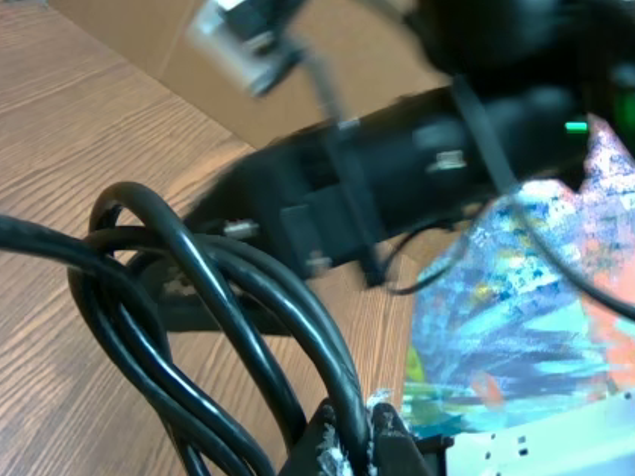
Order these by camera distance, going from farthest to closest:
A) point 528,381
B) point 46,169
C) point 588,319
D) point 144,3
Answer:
point 528,381 > point 588,319 > point 144,3 > point 46,169

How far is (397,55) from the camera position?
750mm

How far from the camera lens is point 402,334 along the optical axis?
0.774 m

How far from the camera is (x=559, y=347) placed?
984mm

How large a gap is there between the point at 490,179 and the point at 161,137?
2.205 ft

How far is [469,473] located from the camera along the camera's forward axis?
0.368m

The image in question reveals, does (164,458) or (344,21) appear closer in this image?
(164,458)

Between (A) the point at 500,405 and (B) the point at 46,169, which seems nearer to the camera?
(B) the point at 46,169

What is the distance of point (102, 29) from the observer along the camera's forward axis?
2.833 feet

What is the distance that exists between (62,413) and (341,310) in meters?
0.391

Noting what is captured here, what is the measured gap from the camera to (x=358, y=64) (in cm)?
77.3

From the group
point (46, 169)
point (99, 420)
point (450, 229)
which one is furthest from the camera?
point (46, 169)

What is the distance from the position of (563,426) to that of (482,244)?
0.587 meters

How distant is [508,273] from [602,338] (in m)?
0.250

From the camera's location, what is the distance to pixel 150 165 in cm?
72.8

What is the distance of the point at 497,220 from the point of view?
0.873 metres

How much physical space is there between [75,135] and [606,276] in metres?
0.905

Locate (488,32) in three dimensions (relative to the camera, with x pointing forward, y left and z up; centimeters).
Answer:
(18.3, -6.5, 7.8)

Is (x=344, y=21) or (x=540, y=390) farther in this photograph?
(x=540, y=390)

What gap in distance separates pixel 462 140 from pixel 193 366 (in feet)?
1.426

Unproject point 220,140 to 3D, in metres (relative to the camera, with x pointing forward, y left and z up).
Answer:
(0.870, 0.164, 0.168)

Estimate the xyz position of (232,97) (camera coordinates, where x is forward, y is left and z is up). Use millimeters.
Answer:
(864, 142, 239)

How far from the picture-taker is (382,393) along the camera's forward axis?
666mm
